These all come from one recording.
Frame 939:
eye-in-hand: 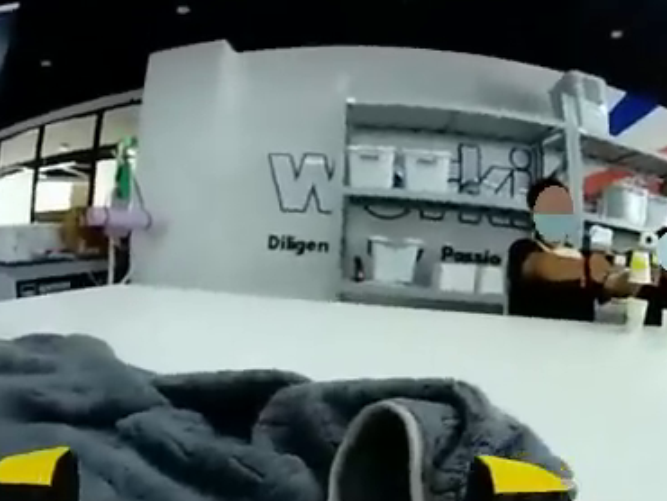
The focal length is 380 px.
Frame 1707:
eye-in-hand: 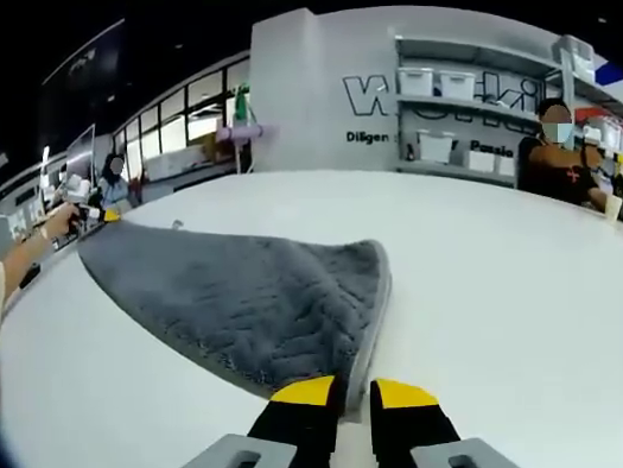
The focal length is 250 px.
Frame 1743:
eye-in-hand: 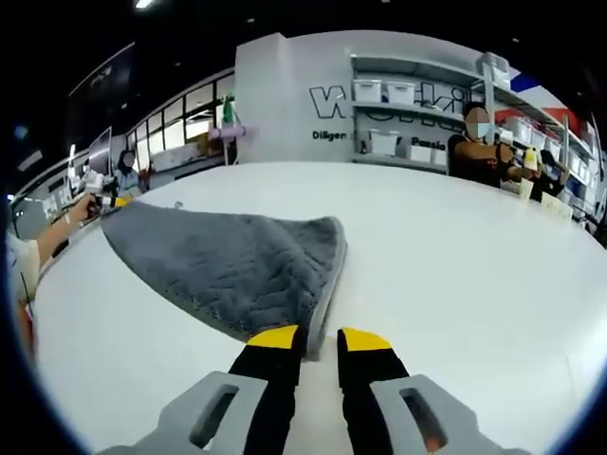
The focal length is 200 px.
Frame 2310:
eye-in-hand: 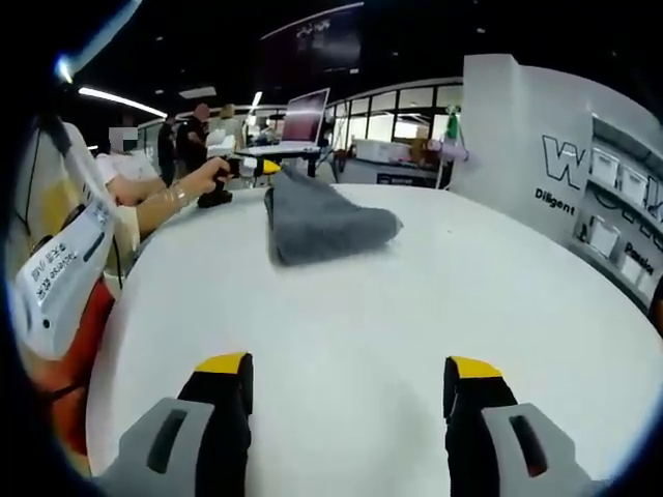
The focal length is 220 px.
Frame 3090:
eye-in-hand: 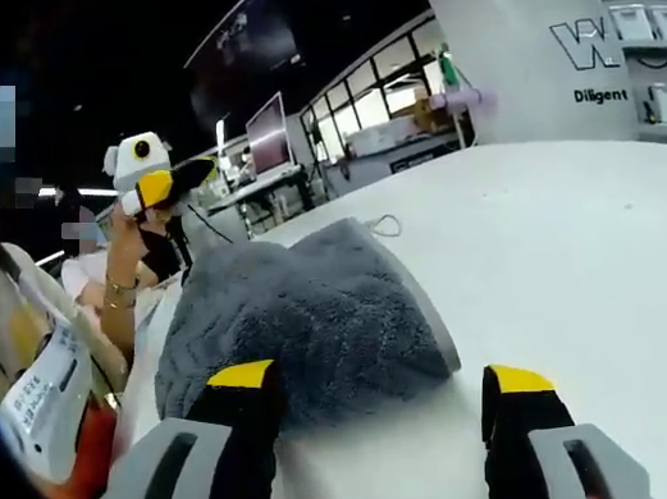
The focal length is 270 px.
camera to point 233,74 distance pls 2.4 ft
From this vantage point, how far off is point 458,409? 0.4 ft
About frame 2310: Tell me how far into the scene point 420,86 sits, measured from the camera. 9.8 ft
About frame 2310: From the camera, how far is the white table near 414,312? 0.7 ft
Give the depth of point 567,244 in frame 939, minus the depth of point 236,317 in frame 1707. 4.4 ft
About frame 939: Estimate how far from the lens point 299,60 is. 9.4 ft
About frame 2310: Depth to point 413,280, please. 0.9 ft
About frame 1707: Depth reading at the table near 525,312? 0.5 ft
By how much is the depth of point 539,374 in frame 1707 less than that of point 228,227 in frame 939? 9.1 ft
